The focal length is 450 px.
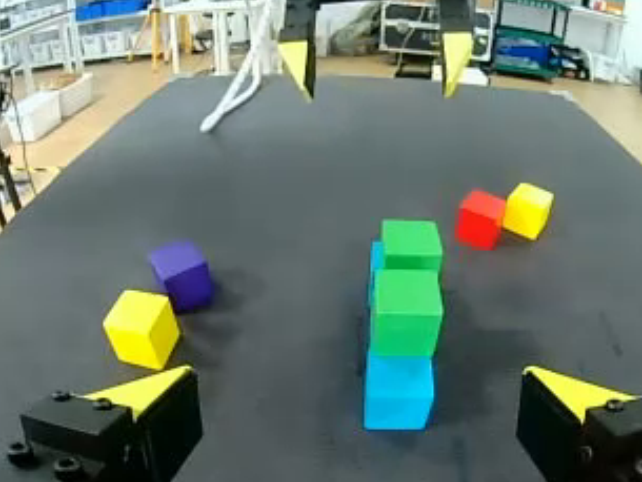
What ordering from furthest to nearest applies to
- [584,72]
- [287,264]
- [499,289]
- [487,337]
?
[584,72], [287,264], [499,289], [487,337]

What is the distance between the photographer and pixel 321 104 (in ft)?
1.869

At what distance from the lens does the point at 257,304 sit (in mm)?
276

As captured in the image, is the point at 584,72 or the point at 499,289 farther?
the point at 584,72

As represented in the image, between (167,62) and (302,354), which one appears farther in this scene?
(167,62)

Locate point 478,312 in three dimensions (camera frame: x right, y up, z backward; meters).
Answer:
(0.098, -0.046, -0.264)

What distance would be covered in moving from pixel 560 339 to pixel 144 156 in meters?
0.427

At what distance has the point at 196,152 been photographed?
455 mm

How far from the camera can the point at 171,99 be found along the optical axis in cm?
60.2

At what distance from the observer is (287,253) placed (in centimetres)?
31.7

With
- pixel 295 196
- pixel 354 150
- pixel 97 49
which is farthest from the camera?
pixel 97 49

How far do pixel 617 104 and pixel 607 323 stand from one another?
3826mm

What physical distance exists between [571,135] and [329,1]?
38.1cm

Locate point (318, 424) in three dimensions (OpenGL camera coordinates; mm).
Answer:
(-3, -90, -207)

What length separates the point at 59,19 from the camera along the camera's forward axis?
283.9 cm

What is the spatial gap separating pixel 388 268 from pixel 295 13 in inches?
7.42

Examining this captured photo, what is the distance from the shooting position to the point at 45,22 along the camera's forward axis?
2581 millimetres

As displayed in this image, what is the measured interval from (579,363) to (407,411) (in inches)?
4.61

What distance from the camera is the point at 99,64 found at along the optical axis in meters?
4.010

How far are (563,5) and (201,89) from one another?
13.213 feet

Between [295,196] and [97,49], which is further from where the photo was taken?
[97,49]

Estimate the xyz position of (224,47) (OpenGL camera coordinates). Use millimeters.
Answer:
(-669, 1267, -2710)

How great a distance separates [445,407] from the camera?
0.210 m
